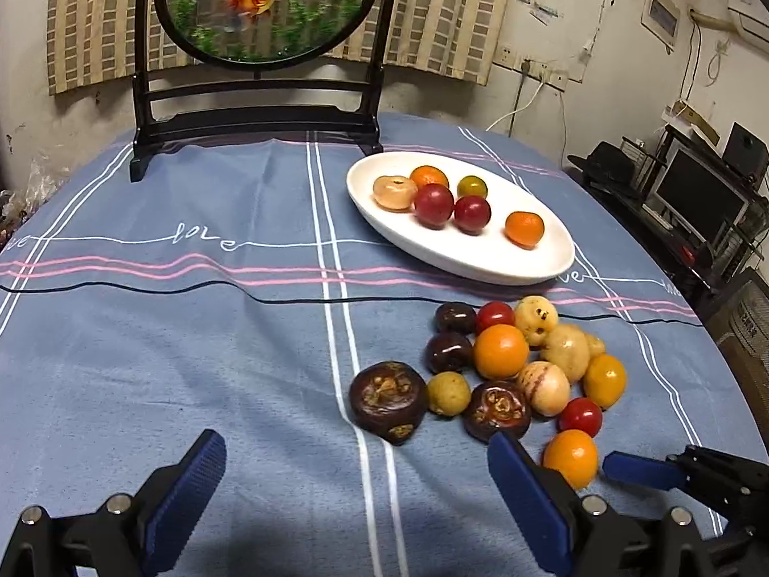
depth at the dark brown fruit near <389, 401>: 18 centimetres
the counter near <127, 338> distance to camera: 20 centimetres
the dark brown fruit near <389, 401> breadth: 4 centimetres
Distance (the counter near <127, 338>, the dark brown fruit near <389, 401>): 18 centimetres
